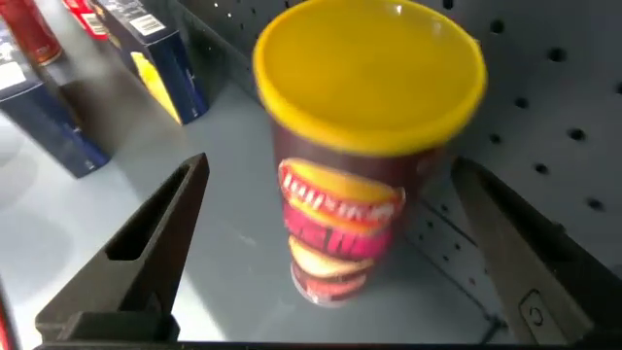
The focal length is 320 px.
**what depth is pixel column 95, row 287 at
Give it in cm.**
approximately 6.7 centimeters

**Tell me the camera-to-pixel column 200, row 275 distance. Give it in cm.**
approximately 29.4 centimeters

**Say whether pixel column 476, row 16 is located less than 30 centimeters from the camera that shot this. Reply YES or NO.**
YES

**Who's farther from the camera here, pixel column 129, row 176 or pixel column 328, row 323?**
pixel column 129, row 176

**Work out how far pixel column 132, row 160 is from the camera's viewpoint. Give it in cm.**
approximately 36.8 centimeters

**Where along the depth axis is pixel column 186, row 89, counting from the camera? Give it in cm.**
approximately 36.1 centimeters

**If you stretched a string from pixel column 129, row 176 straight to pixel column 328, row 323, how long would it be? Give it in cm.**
approximately 26.6 centimeters

